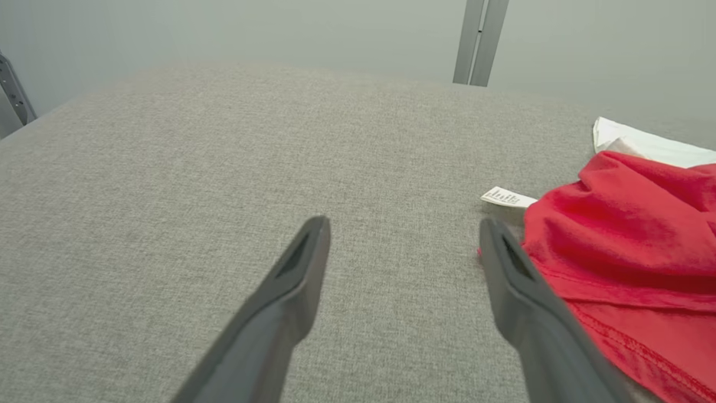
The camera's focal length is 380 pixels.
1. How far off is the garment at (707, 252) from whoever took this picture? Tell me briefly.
The camera is 0.18 metres from the garment at (707, 252).
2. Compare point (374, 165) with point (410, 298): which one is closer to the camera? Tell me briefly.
Looks like point (410, 298).
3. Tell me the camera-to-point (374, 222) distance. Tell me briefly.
Roughly 0.24 metres.
